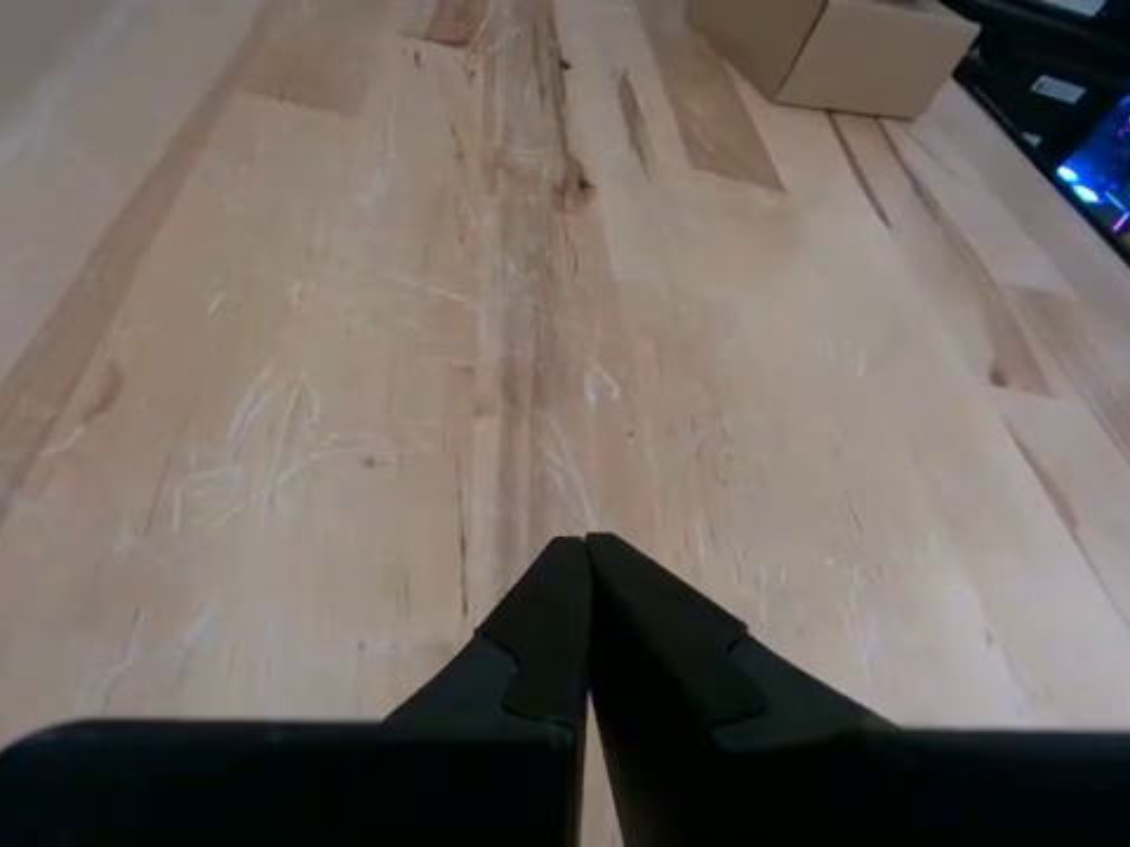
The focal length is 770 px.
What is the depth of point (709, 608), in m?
0.078
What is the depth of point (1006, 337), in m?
0.279
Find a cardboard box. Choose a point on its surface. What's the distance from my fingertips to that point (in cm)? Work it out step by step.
Where the fingertips would meet: at (567, 566), depth ≈ 11.0 cm
Cardboard box: at (832, 55), depth ≈ 36.5 cm
Forward = object depth − fingertip depth = 36.5 − 11.0 = 25.5 cm
Right of the fingertips ≈ 15.2 cm
Down from the fingertips ≈ -20.2 cm
Total distance = √(forward² + right² + down²) = √(25.5² + 15.2² + (-20.2)²) = 35.9 cm
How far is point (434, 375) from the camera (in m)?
0.196
